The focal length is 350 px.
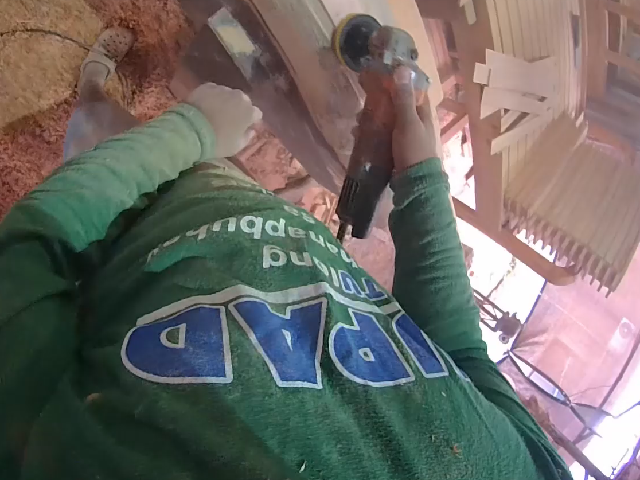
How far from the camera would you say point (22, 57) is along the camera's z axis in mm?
613

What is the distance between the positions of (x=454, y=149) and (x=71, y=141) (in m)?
3.284

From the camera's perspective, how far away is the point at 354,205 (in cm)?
43.6

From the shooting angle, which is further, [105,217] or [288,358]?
[105,217]

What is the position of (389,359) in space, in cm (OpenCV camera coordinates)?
(4.4, 7.3, 20.4)

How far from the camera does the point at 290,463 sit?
0.428ft

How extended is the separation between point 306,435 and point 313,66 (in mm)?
460

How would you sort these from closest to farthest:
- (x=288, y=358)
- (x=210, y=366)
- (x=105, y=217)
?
1. (x=210, y=366)
2. (x=288, y=358)
3. (x=105, y=217)

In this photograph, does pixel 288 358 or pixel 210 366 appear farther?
pixel 288 358

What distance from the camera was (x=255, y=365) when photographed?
0.160 m

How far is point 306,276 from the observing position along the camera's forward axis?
0.754 ft

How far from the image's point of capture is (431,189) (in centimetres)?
36.7

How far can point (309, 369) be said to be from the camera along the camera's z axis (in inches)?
6.92

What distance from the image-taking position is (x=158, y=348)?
0.497ft

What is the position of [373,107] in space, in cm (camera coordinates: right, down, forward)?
(6.5, -15.2, 38.6)

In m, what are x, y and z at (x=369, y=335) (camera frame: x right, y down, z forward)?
(0.032, 0.060, 0.218)

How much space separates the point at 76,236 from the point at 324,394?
0.714 ft

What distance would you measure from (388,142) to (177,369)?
0.335m

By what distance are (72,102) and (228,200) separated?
3.038 ft

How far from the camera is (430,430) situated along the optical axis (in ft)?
0.546

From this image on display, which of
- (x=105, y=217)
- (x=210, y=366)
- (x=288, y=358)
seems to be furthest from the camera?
(x=105, y=217)

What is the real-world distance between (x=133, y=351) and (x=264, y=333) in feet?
0.229
